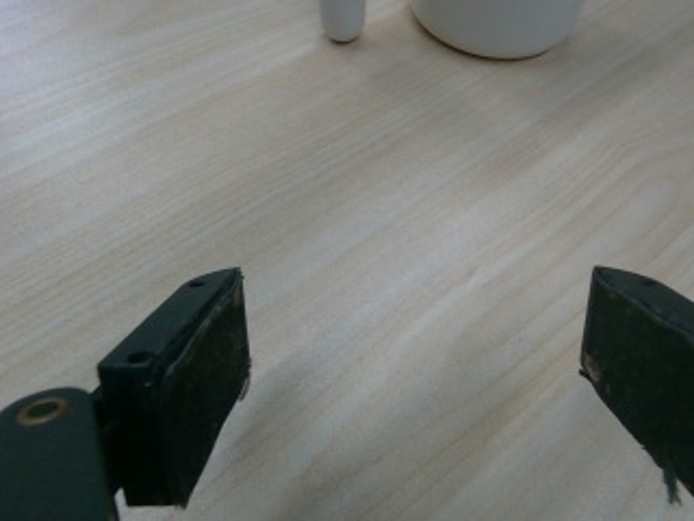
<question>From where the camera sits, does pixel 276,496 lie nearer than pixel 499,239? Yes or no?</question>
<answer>yes</answer>
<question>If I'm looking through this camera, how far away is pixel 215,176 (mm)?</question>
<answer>Depth: 152 millimetres.</answer>
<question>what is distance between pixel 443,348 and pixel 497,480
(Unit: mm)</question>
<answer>About 34 millimetres, straight-line.</answer>
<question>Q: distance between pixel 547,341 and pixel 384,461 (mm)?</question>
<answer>About 54 millimetres apart.</answer>
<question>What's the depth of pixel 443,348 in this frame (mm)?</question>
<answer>Pixel 443,348 sits about 124 millimetres away.</answer>
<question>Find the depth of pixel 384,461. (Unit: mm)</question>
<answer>Maybe 109 millimetres.</answer>
